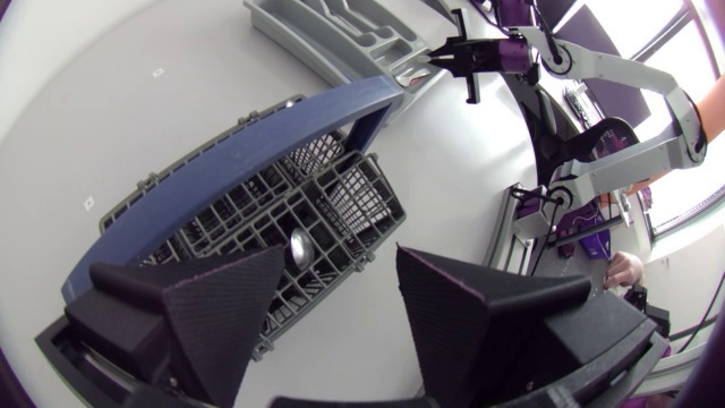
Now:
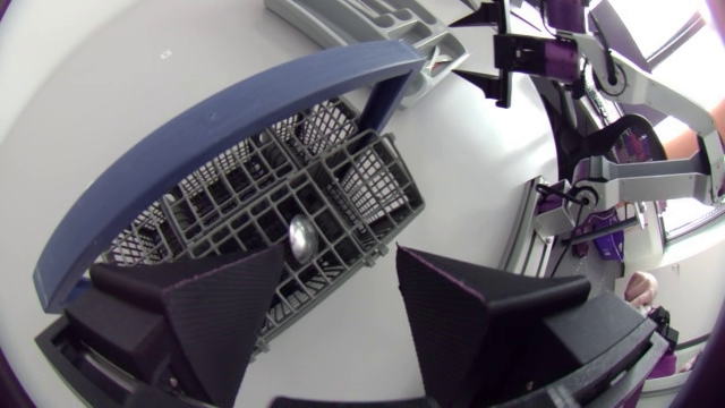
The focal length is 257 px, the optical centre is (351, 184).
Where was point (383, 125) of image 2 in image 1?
[367, 145]
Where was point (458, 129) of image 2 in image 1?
[438, 142]
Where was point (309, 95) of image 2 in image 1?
[311, 134]
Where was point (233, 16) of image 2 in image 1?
[223, 34]
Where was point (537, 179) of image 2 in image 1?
[515, 185]
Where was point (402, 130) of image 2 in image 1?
[386, 145]
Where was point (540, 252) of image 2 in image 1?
[521, 255]
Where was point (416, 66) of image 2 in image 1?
[395, 98]
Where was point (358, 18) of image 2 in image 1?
[342, 38]
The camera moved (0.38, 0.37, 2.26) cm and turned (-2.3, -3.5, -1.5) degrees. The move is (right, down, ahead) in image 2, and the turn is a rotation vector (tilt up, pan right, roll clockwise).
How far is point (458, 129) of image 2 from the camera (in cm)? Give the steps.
Same point in image 1: (438, 142)
Lens distortion: too large to triangulate
Estimated depth ≈ 39.8 cm
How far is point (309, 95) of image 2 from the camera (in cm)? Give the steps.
Same point in image 1: (311, 134)
Lens distortion: small
With the camera's turn undone = (311, 134) rotated by (2.3, 3.5, 1.5) degrees = (328, 123)
Parallax in y = 123 - 95 = 28 px
Pixels from centre = 123 - 184 = -61 px
Depth = (focal length × move down - pixels from centre × move ahead) / parallax = (257 × 0.37 - (-61) × 2.26) / 28 = (95.09 - (-137.86)) / 28 = 232.95 / 28 = 8.3 cm
